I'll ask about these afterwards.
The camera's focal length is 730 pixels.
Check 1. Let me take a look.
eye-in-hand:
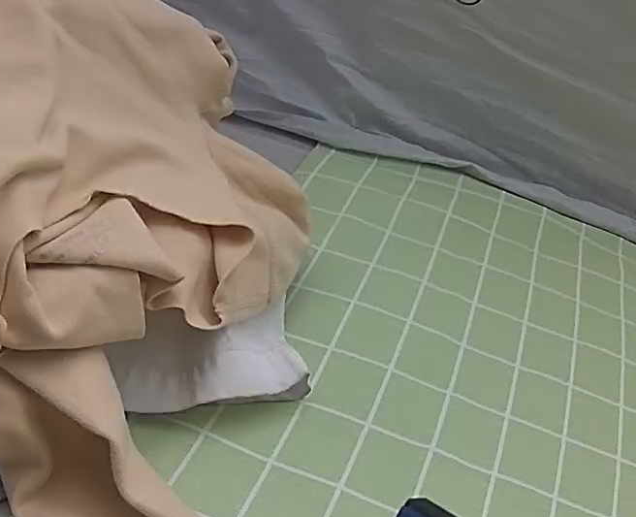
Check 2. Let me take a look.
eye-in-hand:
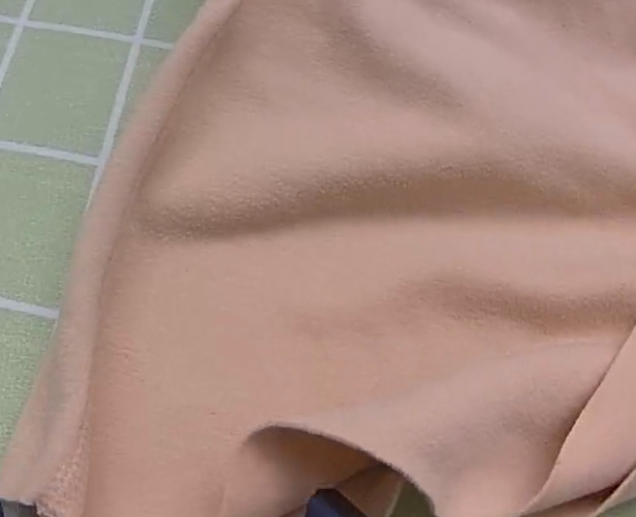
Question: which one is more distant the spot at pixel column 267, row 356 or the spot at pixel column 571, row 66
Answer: spot at pixel column 571, row 66

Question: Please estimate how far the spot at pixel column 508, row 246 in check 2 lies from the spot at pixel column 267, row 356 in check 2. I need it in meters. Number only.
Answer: 0.085

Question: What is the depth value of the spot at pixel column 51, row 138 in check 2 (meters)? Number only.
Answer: 0.203

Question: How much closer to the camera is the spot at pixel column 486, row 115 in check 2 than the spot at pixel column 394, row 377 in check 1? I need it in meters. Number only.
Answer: 0.197

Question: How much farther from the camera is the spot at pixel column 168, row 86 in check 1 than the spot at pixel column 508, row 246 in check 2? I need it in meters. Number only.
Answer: 0.218

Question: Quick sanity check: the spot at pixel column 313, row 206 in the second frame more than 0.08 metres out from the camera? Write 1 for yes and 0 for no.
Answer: 1

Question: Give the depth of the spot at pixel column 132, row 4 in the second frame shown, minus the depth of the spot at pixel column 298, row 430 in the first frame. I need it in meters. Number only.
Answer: -0.148

